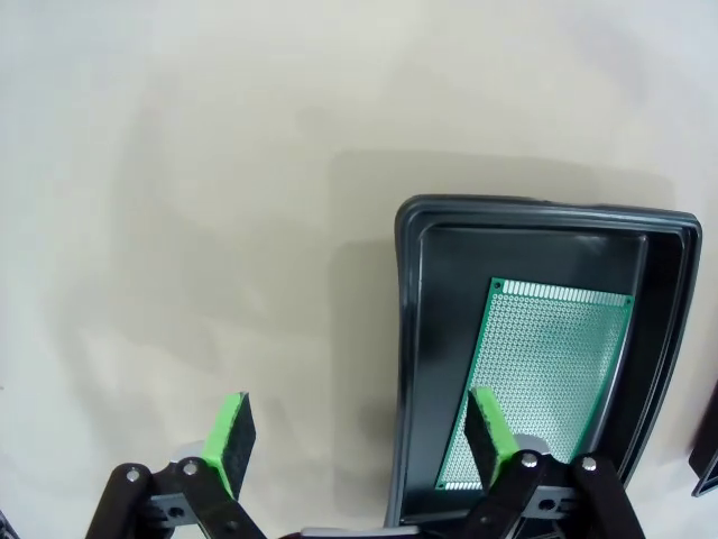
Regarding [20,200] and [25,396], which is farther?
[25,396]

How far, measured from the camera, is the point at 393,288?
164 mm

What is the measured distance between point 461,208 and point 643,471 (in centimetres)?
24.4

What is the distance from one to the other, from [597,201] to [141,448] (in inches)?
10.31

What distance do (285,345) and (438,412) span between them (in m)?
0.078

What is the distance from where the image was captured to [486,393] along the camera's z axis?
0.131 m

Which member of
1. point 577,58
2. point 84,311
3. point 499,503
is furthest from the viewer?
point 84,311

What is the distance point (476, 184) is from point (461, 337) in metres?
0.065

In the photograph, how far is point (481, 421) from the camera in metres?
0.119

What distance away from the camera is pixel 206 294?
0.163m

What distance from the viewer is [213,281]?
0.161 m

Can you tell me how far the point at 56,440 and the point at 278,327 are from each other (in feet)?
0.584

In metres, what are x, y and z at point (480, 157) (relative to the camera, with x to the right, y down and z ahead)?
(0.048, -0.046, 0.150)

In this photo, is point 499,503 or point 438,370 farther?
point 438,370

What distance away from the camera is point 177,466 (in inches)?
3.79

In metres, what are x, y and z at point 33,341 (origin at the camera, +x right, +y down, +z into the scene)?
(-0.180, 0.037, 0.167)

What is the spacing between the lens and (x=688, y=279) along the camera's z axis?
0.137 meters

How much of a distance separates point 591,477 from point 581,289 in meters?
0.104

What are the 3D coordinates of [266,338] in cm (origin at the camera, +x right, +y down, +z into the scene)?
(-4.0, 2.7, 16.9)

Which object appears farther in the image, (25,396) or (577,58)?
(25,396)

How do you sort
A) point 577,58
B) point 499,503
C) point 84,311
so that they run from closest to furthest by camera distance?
point 499,503
point 577,58
point 84,311

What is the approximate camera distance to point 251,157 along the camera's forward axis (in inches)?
5.83

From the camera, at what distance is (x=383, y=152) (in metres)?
0.149
